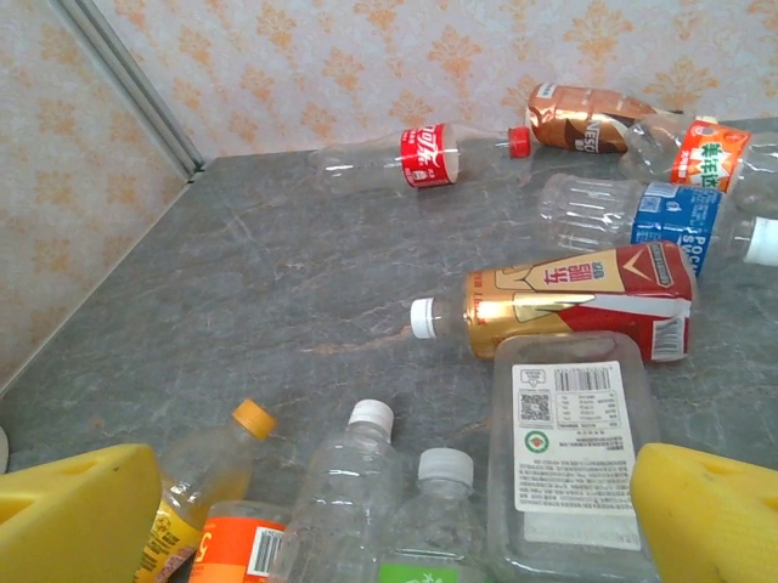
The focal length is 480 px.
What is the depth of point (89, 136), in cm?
67.6
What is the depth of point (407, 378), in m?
0.373
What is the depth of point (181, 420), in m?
0.418
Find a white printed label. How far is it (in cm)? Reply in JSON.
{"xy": [574, 450], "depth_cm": 24.9}
